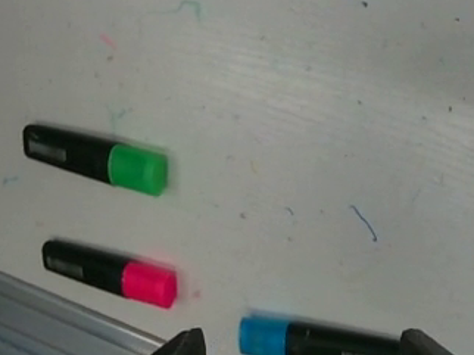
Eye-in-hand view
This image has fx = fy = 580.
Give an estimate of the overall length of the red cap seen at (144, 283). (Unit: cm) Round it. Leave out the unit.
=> 4
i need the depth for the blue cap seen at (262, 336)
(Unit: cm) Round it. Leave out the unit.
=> 36
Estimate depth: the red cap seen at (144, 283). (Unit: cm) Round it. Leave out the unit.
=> 38
